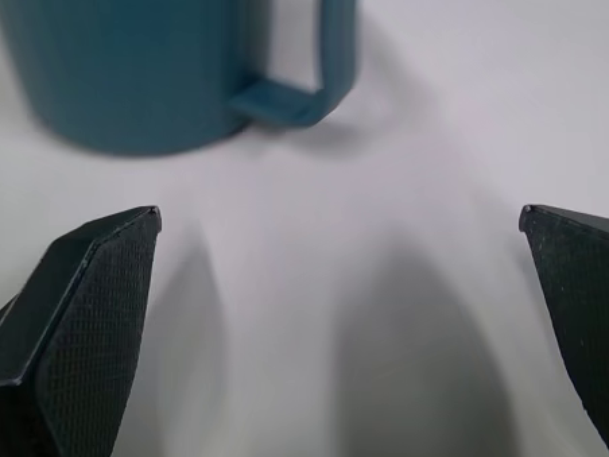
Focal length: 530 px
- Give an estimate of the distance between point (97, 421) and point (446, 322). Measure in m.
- About 0.075 metres
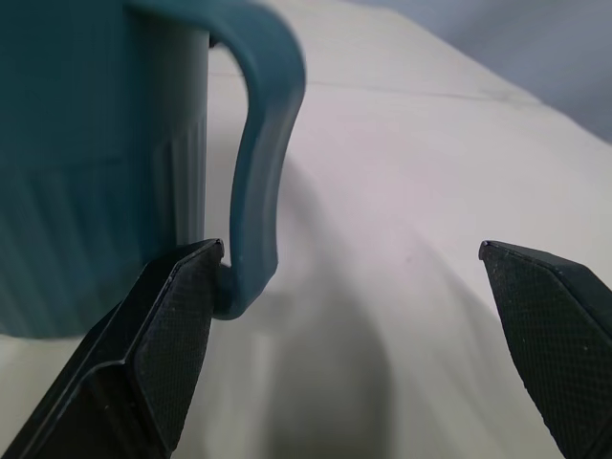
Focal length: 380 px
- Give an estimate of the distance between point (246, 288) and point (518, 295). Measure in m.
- About 0.062 metres
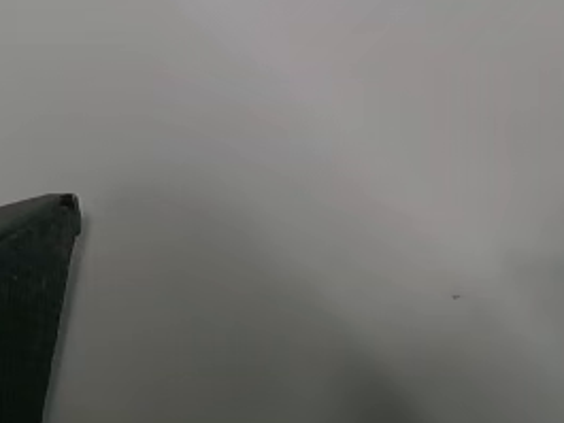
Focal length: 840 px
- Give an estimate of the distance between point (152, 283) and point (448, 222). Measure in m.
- About 0.041 metres
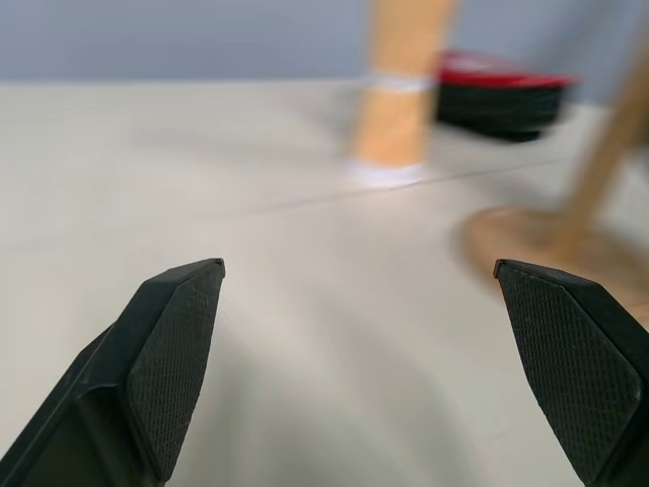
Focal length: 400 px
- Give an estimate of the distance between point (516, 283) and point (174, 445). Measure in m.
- About 0.078 metres
